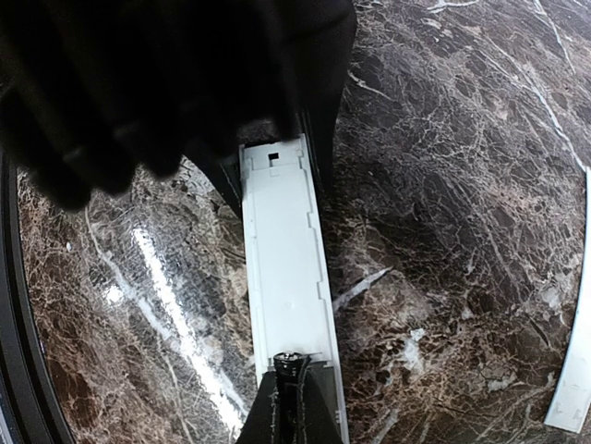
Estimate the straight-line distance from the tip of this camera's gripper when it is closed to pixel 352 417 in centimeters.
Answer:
4.0

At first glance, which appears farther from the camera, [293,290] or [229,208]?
[229,208]

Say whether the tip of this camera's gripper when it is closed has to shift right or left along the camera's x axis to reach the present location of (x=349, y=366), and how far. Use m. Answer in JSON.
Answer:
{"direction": "right", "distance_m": 0.025}

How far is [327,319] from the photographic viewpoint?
0.336 feet

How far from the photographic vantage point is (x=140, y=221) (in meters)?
0.151

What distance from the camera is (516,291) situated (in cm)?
11.9

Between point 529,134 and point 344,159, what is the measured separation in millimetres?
120

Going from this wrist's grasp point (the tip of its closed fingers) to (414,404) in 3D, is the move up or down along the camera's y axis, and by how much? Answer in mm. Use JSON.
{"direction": "down", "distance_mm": 23}

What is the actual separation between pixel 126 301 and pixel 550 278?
0.210m

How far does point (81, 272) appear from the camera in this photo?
0.145 m

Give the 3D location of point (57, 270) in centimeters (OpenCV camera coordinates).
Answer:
(-13.0, 2.7, 14.7)

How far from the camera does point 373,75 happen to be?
6.75 inches

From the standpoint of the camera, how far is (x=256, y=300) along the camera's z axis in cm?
10.9

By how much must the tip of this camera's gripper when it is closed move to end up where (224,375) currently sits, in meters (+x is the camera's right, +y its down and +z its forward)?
(-0.026, 0.012, 0.028)

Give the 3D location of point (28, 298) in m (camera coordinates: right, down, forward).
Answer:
(-0.155, 0.045, 0.142)

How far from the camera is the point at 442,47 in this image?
178mm

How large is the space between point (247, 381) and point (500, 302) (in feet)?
0.386

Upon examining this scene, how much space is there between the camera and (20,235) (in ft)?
0.521

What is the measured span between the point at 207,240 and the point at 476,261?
0.412 ft

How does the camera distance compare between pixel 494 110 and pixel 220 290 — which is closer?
pixel 220 290

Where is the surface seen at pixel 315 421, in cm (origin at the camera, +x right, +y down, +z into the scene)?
(0.7, 4.7, 6.5)

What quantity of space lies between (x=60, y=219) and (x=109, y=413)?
114 mm

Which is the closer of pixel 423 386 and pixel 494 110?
pixel 423 386

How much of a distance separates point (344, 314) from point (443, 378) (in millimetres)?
52

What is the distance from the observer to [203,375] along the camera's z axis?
122mm
